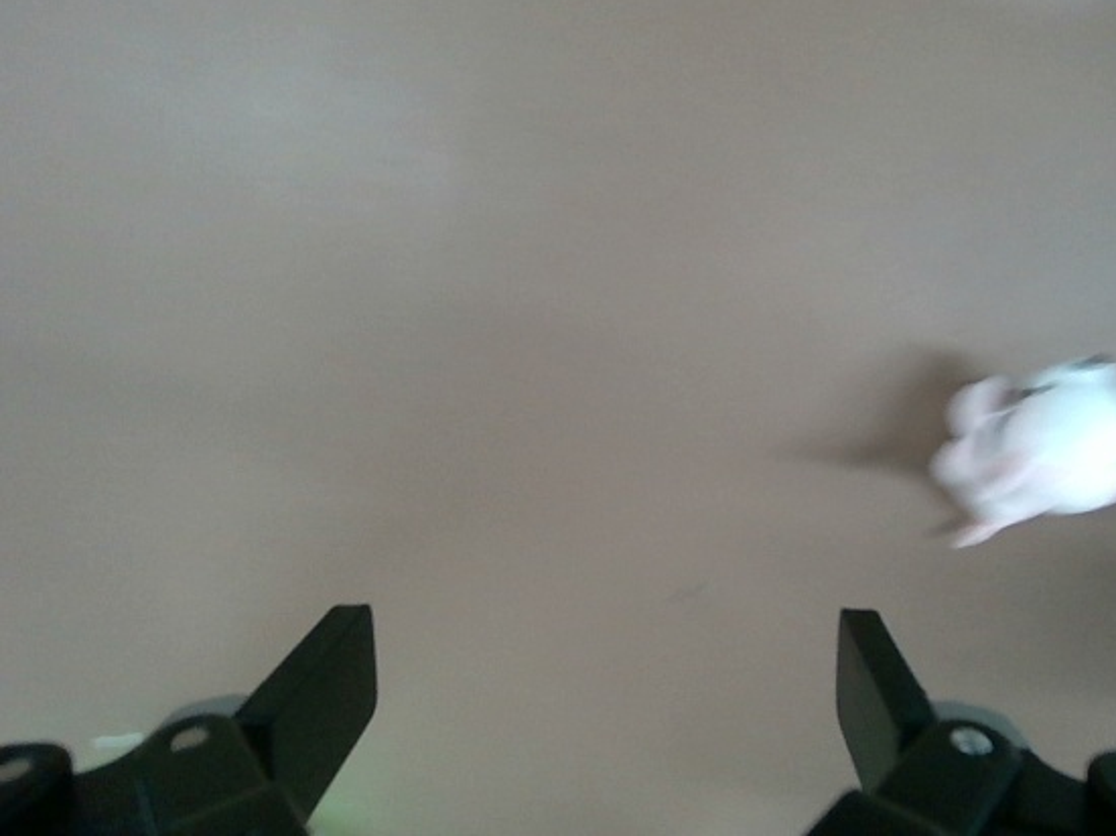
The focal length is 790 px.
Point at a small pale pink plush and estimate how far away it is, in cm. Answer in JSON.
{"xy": [1066, 441], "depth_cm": 54.7}
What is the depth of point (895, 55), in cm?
65.3
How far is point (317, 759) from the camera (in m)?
0.130
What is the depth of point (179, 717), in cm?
68.8
